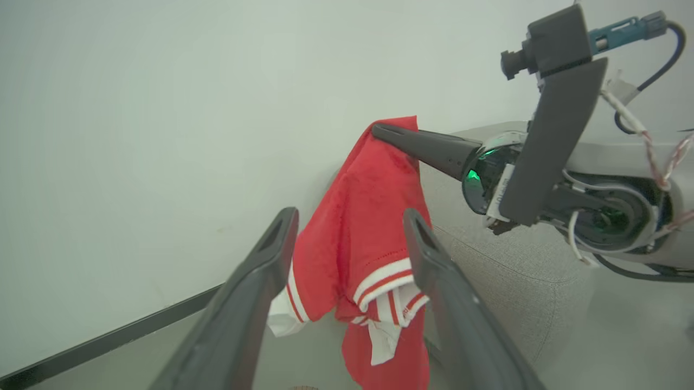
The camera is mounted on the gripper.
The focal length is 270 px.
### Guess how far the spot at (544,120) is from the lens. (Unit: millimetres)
That's 143 mm.

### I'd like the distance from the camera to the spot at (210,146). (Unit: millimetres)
522 mm from the camera.

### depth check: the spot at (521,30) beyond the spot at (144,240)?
yes

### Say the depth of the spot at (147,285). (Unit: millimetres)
The camera is 558 mm from the spot at (147,285).

